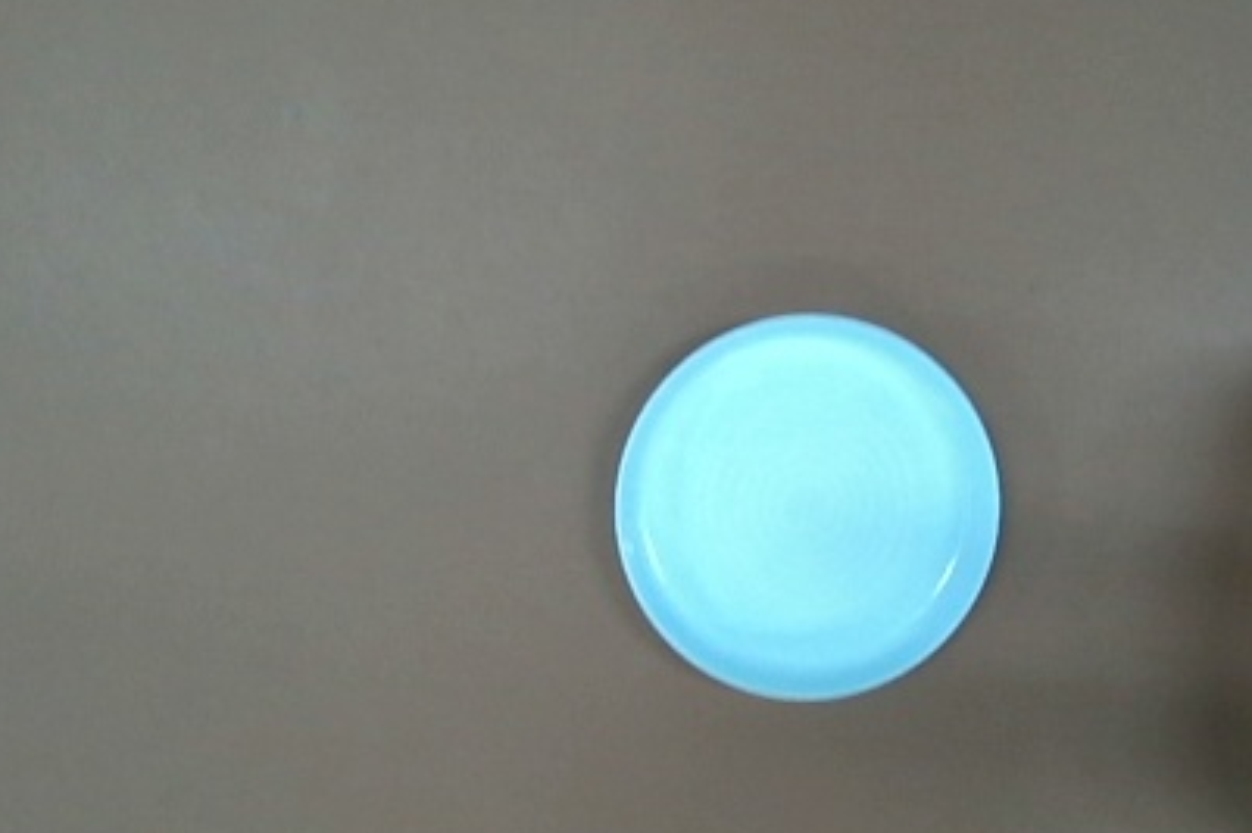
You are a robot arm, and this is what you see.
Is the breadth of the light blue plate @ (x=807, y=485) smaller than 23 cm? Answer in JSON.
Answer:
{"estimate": true}
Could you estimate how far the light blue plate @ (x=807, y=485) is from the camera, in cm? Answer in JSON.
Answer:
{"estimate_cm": 59.9}
